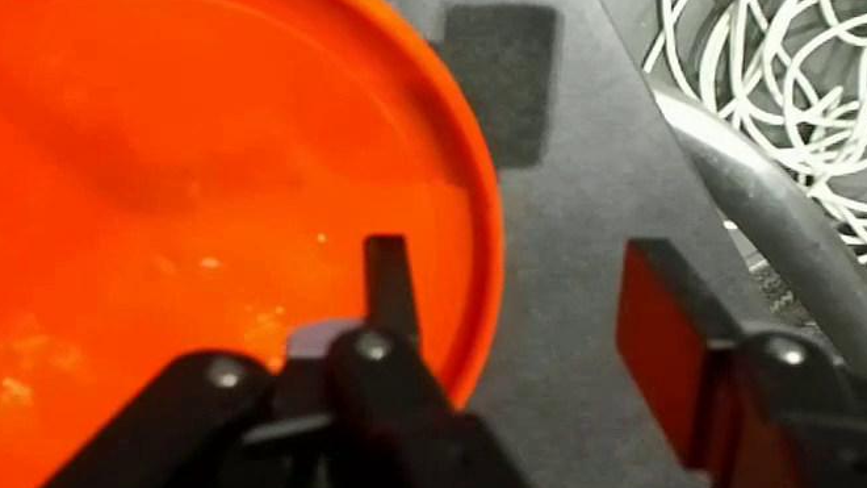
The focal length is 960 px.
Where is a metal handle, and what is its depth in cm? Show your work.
Pixel: (796, 229)
Edges: (758, 250), (815, 204)
Apparent span = sqrt((815 - 758)**2 + (250 - 204)**2) = 73 px
Physical span ~ 2.4 cm
Depth = focal length * physical span / apparent span = 960 * 2.4 / 73 = 31.6 cm
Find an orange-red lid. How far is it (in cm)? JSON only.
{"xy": [100, 132], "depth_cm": 21.0}
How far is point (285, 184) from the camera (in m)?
0.215
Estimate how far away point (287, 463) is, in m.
0.115
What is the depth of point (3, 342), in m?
0.225
